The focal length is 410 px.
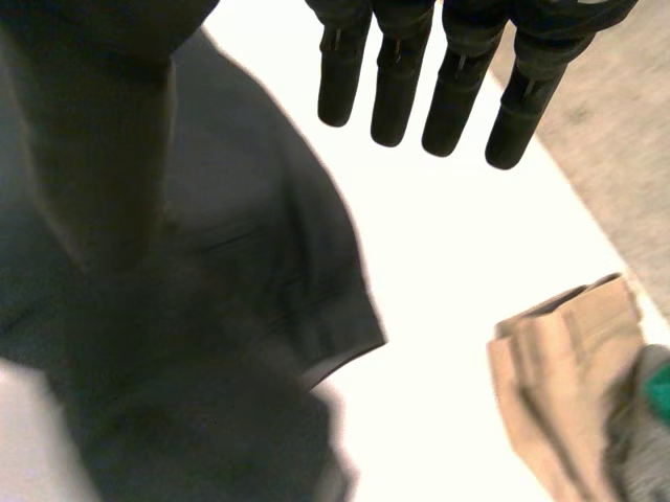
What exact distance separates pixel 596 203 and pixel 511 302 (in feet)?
1.167

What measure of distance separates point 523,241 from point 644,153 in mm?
273

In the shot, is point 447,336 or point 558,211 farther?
point 558,211

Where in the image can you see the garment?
(262, 242)

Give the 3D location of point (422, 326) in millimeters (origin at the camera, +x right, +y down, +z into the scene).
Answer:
(80, 70, 364)

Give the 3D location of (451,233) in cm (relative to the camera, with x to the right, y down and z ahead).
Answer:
(12.7, -1.5, 43.4)

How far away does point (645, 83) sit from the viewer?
1.872 feet

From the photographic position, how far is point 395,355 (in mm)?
342

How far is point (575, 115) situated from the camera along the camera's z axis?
0.647 metres

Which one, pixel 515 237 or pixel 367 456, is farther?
pixel 515 237

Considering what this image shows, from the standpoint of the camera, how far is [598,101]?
61.7 centimetres

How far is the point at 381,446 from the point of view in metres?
0.315

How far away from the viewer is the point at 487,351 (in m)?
0.387

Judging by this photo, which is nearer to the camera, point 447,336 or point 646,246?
point 447,336

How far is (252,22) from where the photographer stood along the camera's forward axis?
41.8cm

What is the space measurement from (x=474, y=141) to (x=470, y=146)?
0.062ft

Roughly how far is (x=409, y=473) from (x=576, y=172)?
572 mm

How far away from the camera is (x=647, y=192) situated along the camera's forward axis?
0.606 m
